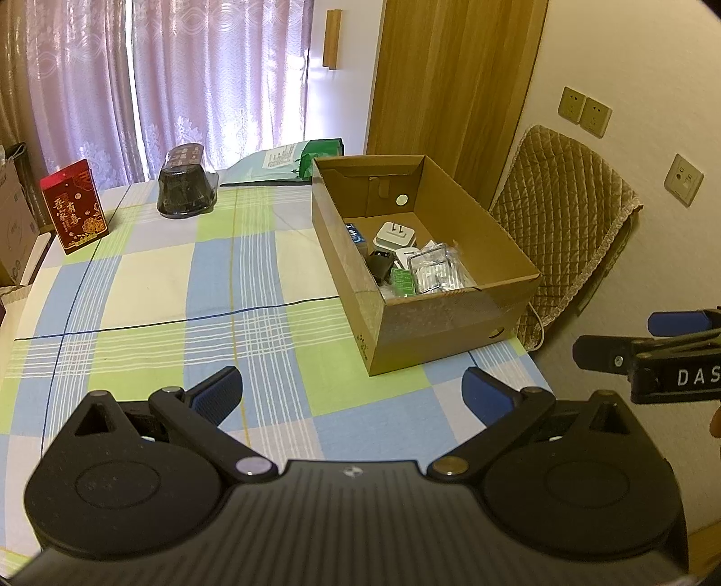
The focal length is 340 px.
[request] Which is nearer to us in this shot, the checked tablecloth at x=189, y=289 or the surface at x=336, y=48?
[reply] The checked tablecloth at x=189, y=289
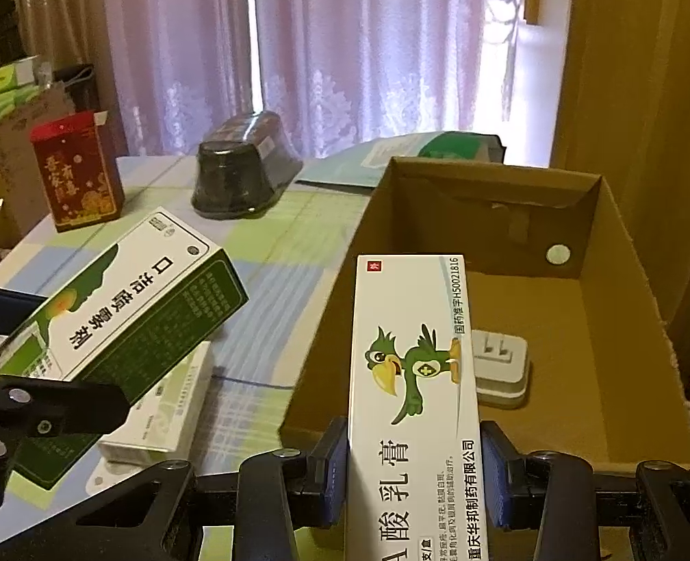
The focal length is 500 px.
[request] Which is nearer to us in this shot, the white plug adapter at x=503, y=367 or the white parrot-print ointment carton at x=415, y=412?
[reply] The white parrot-print ointment carton
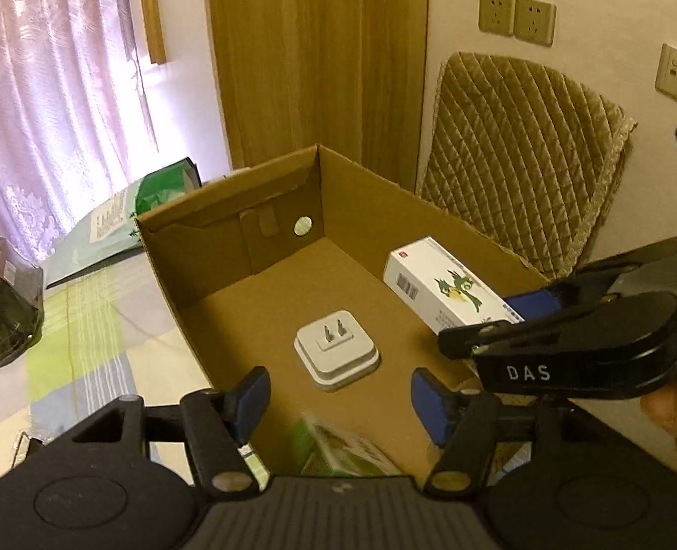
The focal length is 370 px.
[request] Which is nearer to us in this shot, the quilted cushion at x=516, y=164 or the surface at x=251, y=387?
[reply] The surface at x=251, y=387
